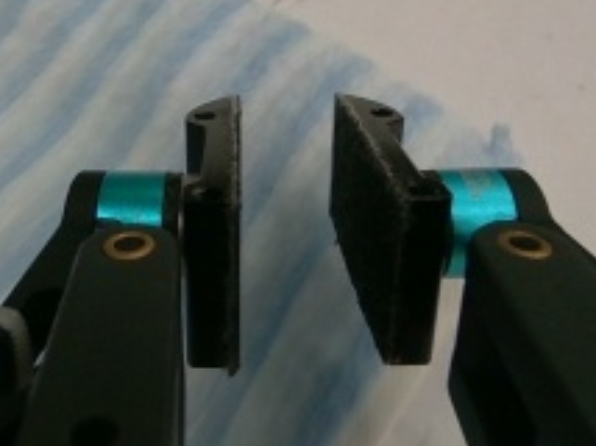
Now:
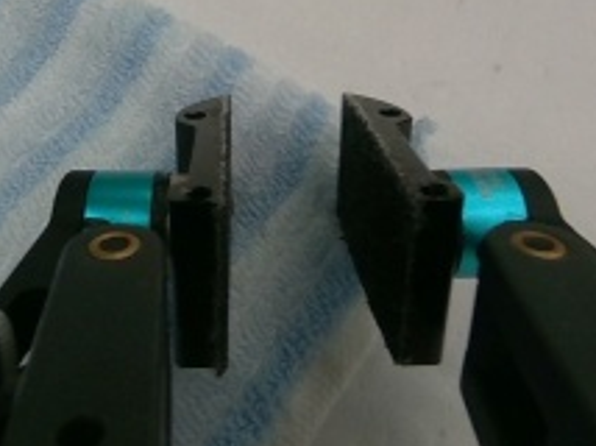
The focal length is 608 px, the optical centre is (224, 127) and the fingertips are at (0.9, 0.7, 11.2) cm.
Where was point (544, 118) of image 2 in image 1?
out of view
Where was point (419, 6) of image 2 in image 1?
[516, 39]
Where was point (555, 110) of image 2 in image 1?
out of view
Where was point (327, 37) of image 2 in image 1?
[444, 59]
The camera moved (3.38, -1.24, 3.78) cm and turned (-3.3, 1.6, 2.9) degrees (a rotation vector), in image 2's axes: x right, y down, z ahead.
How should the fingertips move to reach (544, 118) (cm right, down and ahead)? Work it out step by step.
Match in image 1: out of view, so can't triangulate
Depth ~ 12.0 cm
Right of the camera = (x - centre x) * depth / focal length = (544 - 224) * 12.0 / 608 = 6.3 cm
Down from the camera = (y - centre y) * depth / focal length = (118 - 127) * 12.0 / 608 = -0.2 cm
From the fingertips = (right, down, depth) - fingertips = (6.3, -0.2, 12.0) - (0.9, 0.7, 11.2) = (5.4, -0.9, 0.8) cm
Is that point where the fingertips would close? no
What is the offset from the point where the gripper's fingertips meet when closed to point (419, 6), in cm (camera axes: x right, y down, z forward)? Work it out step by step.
Match in image 1: (516, 39)
Lens distortion: small
Without the rotation = (516, 39) rotated by (3.3, -1.6, -2.9) degrees = (493, -10)
Disparity in x = 493 - 419 = 74 px
Pixels from centre = 493 - 224 = 269 px
Depth = (focal length * move right - pixels from centre * move ahead) / disparity = (608 * 3.38 - 269 * 3.78) / 74 = (2055.04 - 1016.82) / 74 = 1038.22 / 74 = 14.0 cm
Right of the camera = (x - centre x) * depth / focal length = (419 - 224) * 14.0 / 608 = 4.5 cm
Down from the camera = (y - centre y) * depth / focal length = (6 - 127) * 14.0 / 608 = -2.8 cm
From the fingertips = (right, down, depth) - fingertips = (4.5, -2.8, 14.0) - (0.9, 0.7, 11.2) = (3.6, -3.5, 2.8) cm
Is that point where the fingertips would close? no
